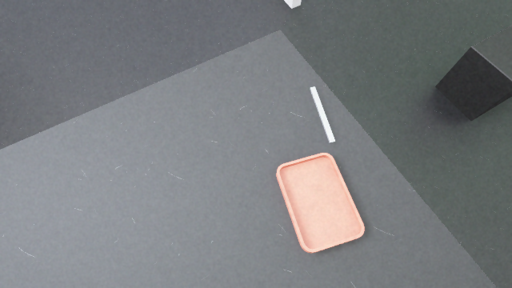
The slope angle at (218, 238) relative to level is 0 deg.
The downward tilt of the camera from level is 64 deg.
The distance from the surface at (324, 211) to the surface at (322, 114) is 7.1 inches.
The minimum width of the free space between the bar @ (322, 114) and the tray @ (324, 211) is 1.0 inches.
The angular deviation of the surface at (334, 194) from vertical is 90 deg.
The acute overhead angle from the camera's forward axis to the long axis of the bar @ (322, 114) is 12 deg.
